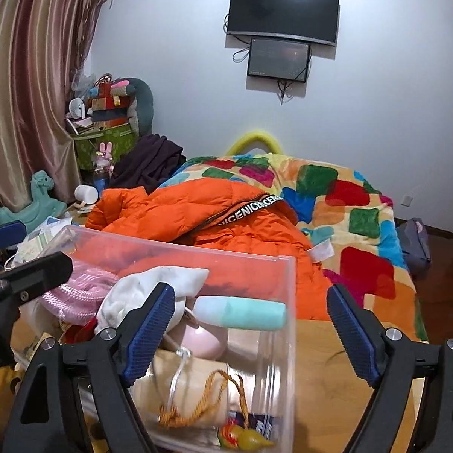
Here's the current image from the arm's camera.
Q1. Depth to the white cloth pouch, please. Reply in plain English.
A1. Looks like 132 millimetres.

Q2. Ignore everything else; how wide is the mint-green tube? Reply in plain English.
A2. That'd be about 24 millimetres.

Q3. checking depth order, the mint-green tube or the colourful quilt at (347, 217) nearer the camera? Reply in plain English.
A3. The mint-green tube is closer to the camera.

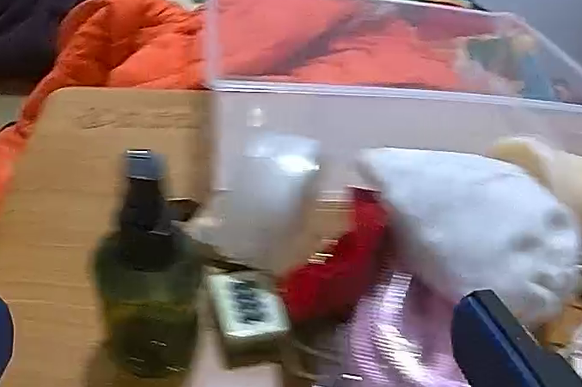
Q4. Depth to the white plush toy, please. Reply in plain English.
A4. Looks like 180 millimetres.

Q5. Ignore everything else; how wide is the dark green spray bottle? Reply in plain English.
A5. That'd be about 38 millimetres.

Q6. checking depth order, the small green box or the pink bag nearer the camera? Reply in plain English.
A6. The pink bag is closer to the camera.

